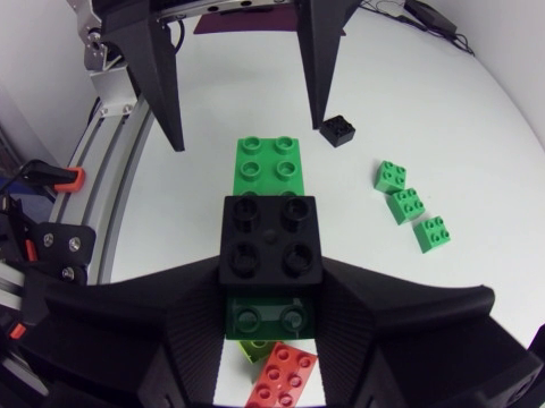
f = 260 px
1. Compute the norm of the vector from the longer green brick located at [269, 164] to the red brick located at [283, 380]. Report lengths in millimeters. Reply in plain English.
Somewhere around 141mm.
2. Distance of point [396, 370] relative to point [284, 401] in millimeters? Reply in plain English.
My estimate is 153mm.
3. For this image, determine the depth of the red brick located at [283, 380]. Report lengths in millimeters. Reply in plain English.
The depth is 146mm.
4. How far off is point [284, 401] from whoever took this picture in millimeters? Reply in plain English.
That's 138mm.
5. How much farther from the camera is point [320, 90] than point [396, 370] in millimeters? Reply in plain English.
Point [320, 90] is farther by 90mm.
6. Need depth of the longer green brick located at [269, 164] from the camera. Report lengths in millimeters. Reply in plain English.
119mm from the camera.
7. point [93, 235] further than 91mm from cam
Return a boolean.
true
8. Is it point [396, 331] or point [203, 136] that's farther from the camera? Reply in plain English.
Point [203, 136] lies farther out.
